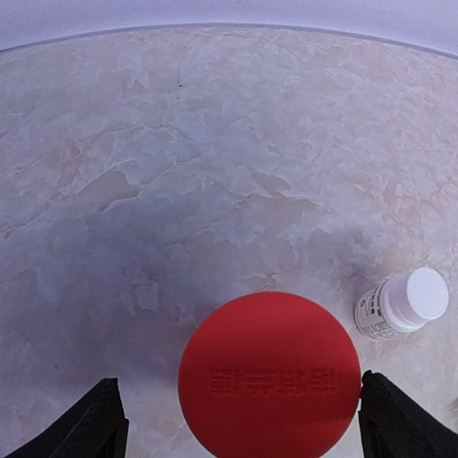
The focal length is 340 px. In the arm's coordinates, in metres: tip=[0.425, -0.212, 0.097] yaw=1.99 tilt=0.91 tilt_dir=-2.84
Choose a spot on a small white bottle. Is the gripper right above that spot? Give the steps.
Small white bottle: at (411, 300)
Going straight down, the gripper lands at: (241, 396)
Gap right in the picture ≈ 0.091 m
Gap up in the picture ≈ 0.037 m
Picture right, in the arm's axes = (cos(yaw), sin(yaw)) = (cos(1.99), sin(1.99)) = (-0.407, 0.913)
Picture up, in the arm's axes = (-sin(yaw), cos(yaw)) = (-0.913, -0.407)
Move = gap right · picture right + gap up · picture up = 0.091 · (-0.407, 0.913) + 0.037 · (-0.913, -0.407) = (-0.071, 0.068) m
Target = tip + move = (0.425, -0.212) + (-0.071, 0.068) = (0.354, -0.144) m
Length of the move = √((-0.071)² + 0.068²) = 0.098 m
Lined up (within 0.02 m)? 0.098 ≥ 0.02, so no
